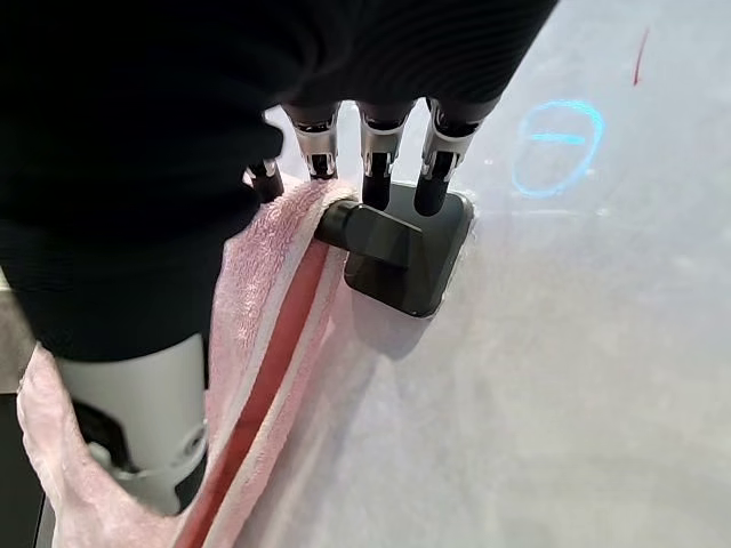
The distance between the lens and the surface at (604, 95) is 16.5 cm.
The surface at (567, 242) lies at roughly 16.6 cm from the camera.
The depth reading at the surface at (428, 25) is 7.0 cm.
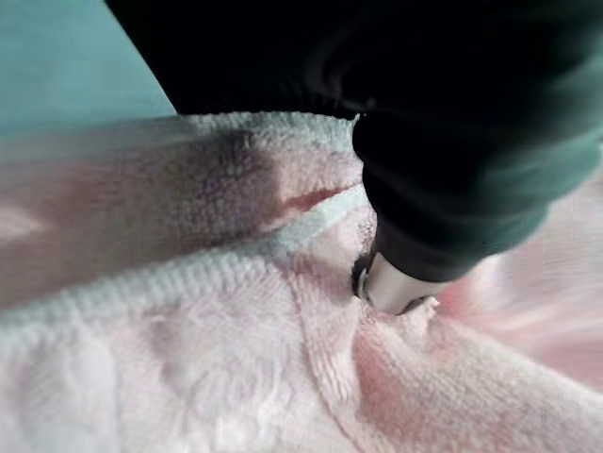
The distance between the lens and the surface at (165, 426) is 9.9 cm.
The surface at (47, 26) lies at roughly 13.5 cm from the camera.
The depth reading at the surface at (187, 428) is 10.3 cm.
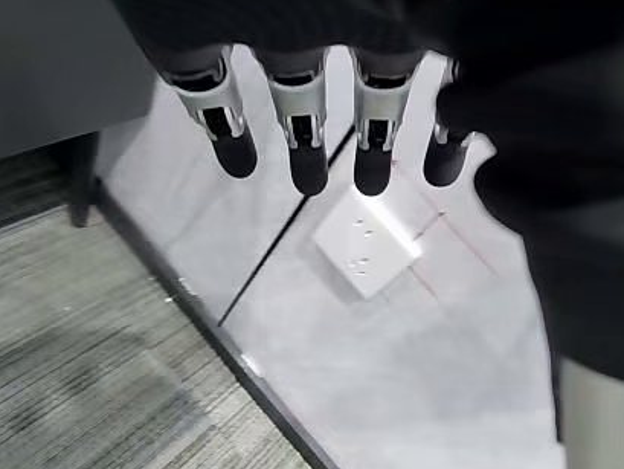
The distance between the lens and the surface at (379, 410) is 51.5 cm.
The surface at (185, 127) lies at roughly 52.6 cm from the camera.
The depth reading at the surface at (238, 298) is 60.6 cm.
